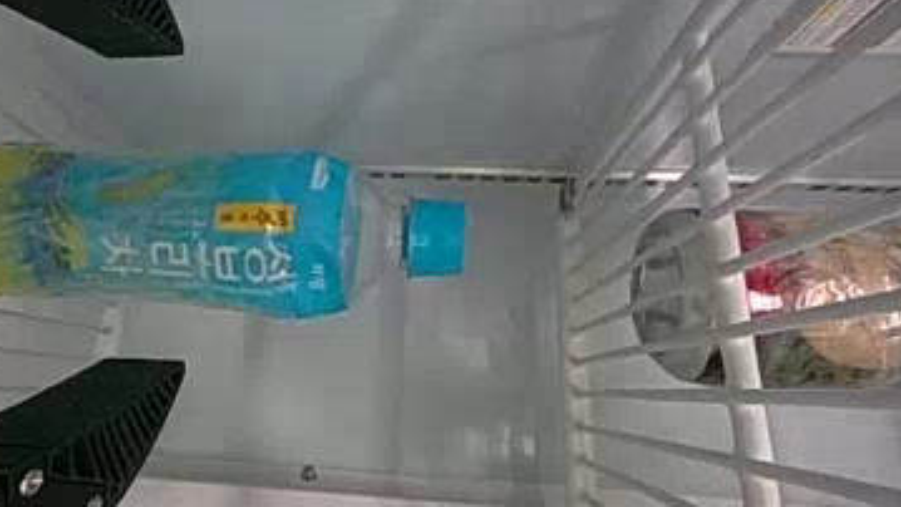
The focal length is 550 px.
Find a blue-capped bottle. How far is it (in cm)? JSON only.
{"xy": [207, 234], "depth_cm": 19.2}
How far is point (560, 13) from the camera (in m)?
0.199
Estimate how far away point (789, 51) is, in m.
0.209
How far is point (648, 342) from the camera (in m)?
0.201
